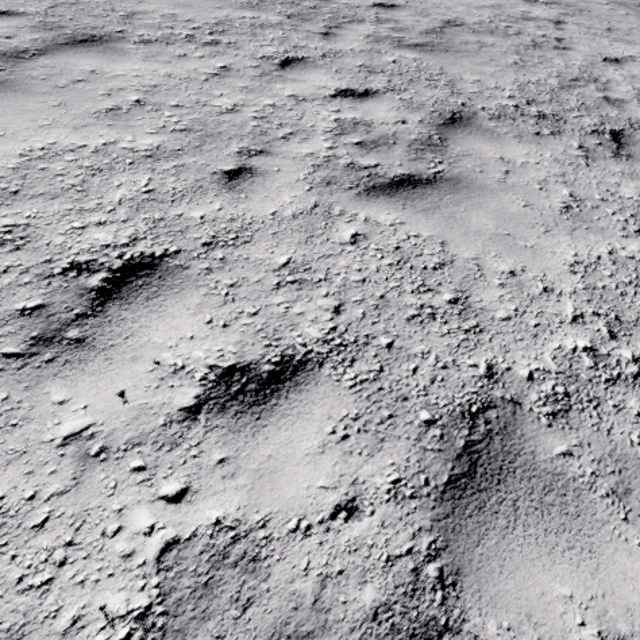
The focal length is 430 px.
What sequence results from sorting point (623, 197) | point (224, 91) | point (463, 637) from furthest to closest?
point (224, 91), point (623, 197), point (463, 637)

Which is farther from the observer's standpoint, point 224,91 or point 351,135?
point 224,91

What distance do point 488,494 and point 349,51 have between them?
608 cm

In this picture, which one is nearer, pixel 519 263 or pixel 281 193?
pixel 519 263

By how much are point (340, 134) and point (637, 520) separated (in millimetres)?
3864

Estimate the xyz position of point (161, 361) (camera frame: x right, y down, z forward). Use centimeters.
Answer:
(-78, 22, 221)

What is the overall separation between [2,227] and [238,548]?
244 centimetres

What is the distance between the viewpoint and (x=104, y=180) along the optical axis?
3.30m

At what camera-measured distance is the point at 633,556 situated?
1.70 meters

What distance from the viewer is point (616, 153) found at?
4978mm

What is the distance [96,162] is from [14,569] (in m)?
2.86

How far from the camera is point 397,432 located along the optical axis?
2.03 metres

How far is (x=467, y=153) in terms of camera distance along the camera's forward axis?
439 cm

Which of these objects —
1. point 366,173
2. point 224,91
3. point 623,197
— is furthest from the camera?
point 224,91

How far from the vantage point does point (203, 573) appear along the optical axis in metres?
1.54

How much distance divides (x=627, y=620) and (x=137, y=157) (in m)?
4.11

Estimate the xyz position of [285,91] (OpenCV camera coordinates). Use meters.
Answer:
(-0.34, -2.40, 4.91)

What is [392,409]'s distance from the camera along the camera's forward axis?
2.12m

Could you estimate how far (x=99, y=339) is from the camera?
7.44 feet

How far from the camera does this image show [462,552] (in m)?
1.65

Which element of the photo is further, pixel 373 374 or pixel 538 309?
pixel 538 309

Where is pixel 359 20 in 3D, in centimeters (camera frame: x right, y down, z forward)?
(66, -459, 720)

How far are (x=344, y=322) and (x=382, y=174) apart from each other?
1.86 m
